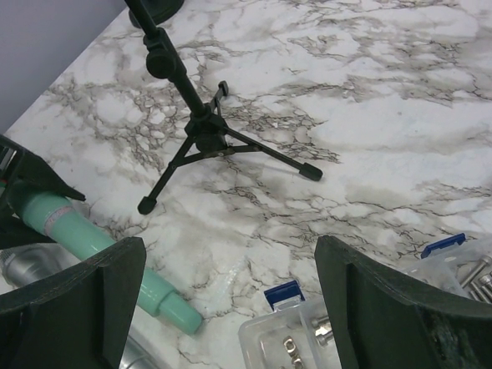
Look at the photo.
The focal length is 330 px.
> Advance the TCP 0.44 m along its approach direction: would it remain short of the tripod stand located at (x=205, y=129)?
no
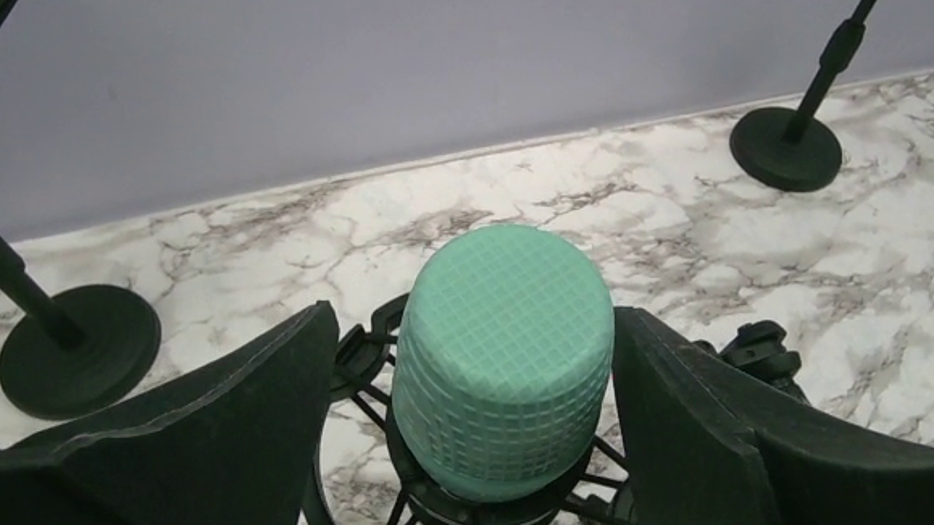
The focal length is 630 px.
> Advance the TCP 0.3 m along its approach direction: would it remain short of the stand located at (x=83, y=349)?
no
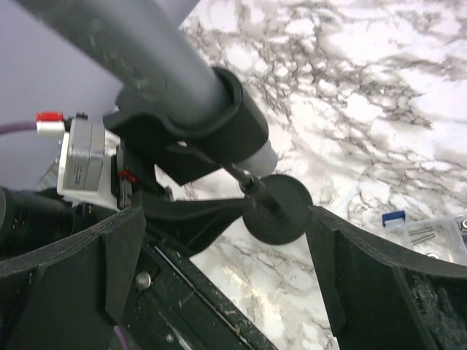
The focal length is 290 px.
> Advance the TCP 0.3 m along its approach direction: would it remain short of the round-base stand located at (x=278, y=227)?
no
